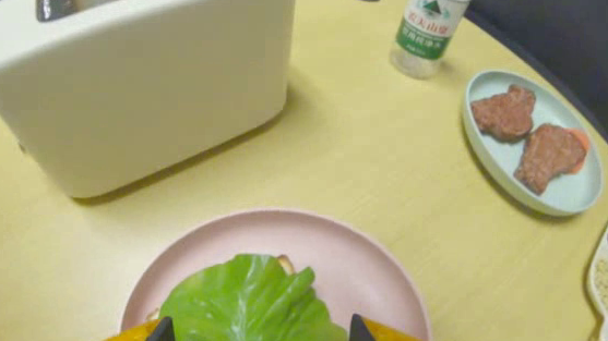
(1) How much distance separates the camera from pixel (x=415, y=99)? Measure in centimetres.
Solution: 36.7
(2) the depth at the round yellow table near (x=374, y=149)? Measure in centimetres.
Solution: 32.0
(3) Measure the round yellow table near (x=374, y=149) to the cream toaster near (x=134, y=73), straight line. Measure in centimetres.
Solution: 21.7
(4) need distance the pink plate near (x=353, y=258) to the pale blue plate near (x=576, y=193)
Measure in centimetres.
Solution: 28.1
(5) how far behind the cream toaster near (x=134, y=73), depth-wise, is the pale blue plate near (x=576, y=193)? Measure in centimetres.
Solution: 13.2
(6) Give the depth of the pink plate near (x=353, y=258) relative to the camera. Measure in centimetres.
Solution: 23.4
